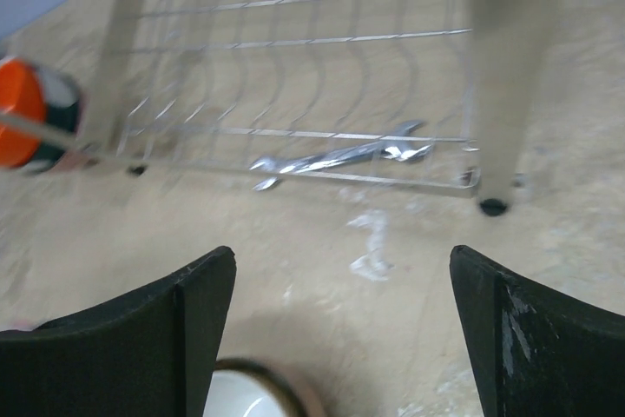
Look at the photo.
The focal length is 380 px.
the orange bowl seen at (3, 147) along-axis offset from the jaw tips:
18.4 centimeters
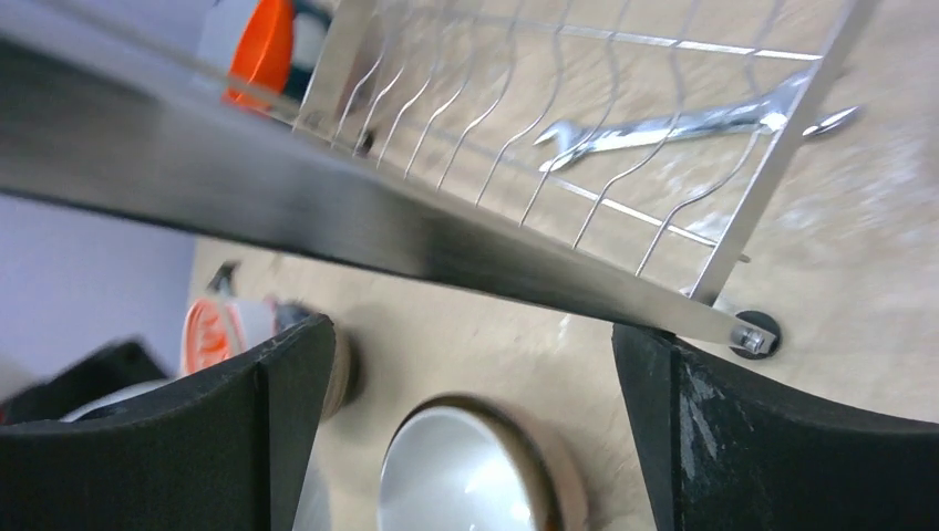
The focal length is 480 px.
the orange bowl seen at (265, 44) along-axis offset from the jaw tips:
34.8 centimeters
